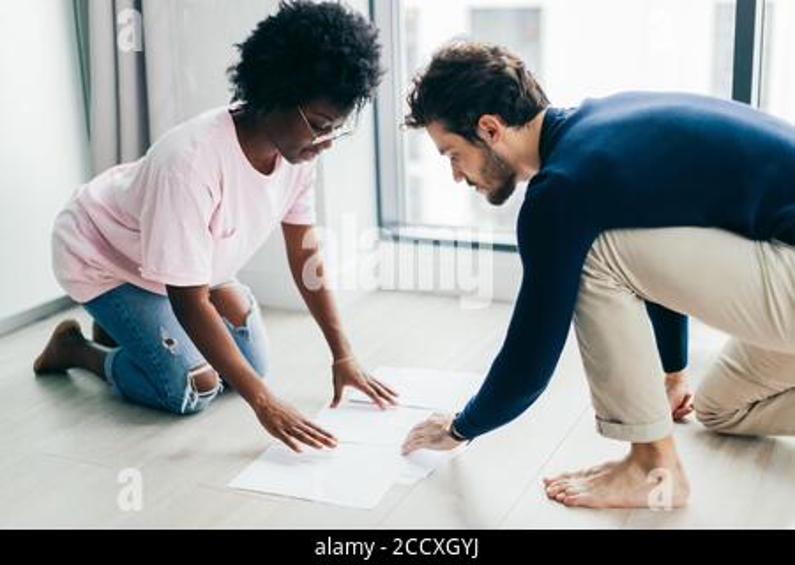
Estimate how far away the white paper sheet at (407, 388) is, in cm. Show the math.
Edge pixels: (346, 389), (470, 399)
Real size ≈ 25.4 cm
Size in pixels = √((470 - 346)² + (399 - 389)²) = 124 px
Focal length ≈ 1080 px
Depth = focal length · real size / size in pixels = 1080 · 25.4 / 124 = 221.2 cm
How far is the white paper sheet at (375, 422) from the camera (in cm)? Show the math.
Edge pixels: (318, 414), (425, 419)
Real size ≈ 20.1 cm
Size in pixels = √((425 - 318)² + (419 - 414)²) = 107 px
Depth = focal length · real size / size in pixels = 1080 · 20.1 / 107 = 202.9 cm
